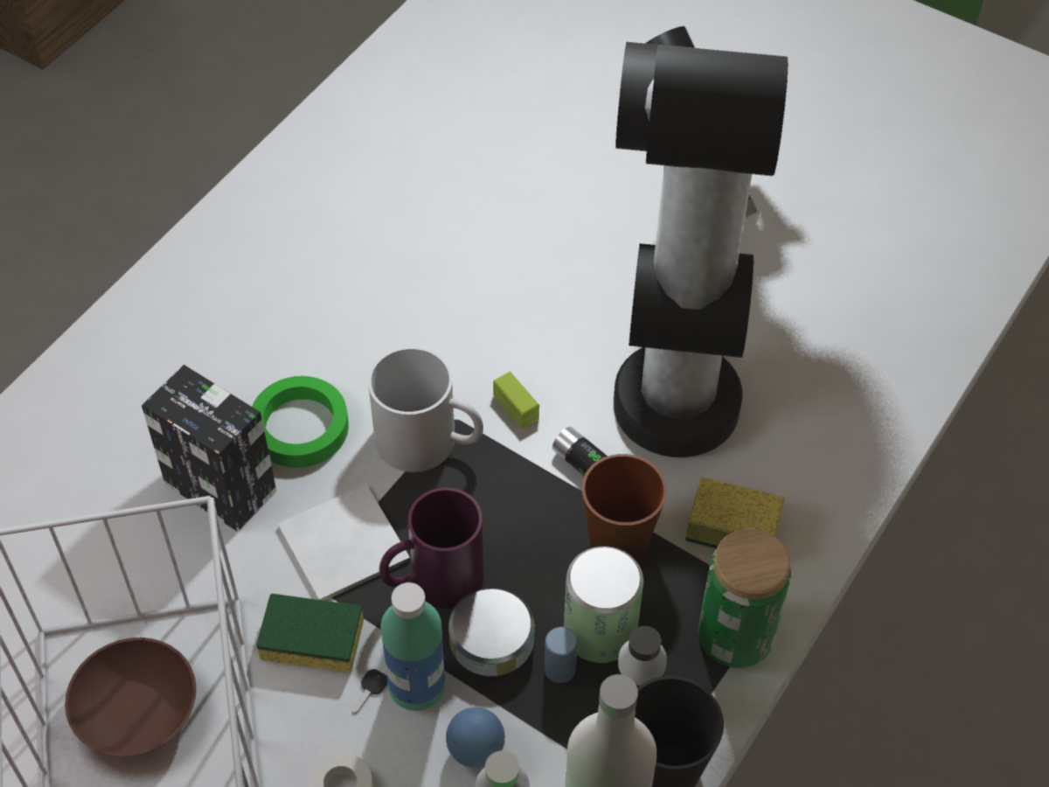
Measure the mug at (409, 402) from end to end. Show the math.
Physical span ~ 13.1 cm
Opposite edges: (382, 356), (444, 460)
Span in pixels = sqrt((444 - 382)**2 + (460 - 356)**2) = 121 px
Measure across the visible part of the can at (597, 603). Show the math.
Physical span ~ 7.2 cm
Opposite edges: (565, 602), (640, 606)
Span in pixels = sqrt((640 - 565)**2 + (606 - 602)**2) = 75 px
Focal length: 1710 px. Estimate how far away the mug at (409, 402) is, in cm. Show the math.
Distance from the camera = focal length * physical span / span in pixels = 1710 * 13.1 / 121 = 185.1 cm
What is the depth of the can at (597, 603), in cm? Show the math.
Distance from the camera = focal length * physical span / span in pixels = 1710 * 7.2 / 75 = 164.2 cm
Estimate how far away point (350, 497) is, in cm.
181.5
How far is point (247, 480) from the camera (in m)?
1.76
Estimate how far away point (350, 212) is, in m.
2.06
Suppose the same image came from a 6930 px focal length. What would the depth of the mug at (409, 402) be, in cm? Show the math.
Distance from the camera = focal length * physical span / span in pixels = 6930 * 13.1 / 121 = 750.3 cm
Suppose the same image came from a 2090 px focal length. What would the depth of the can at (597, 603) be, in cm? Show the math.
Distance from the camera = focal length * physical span / span in pixels = 2090 * 7.2 / 75 = 200.6 cm
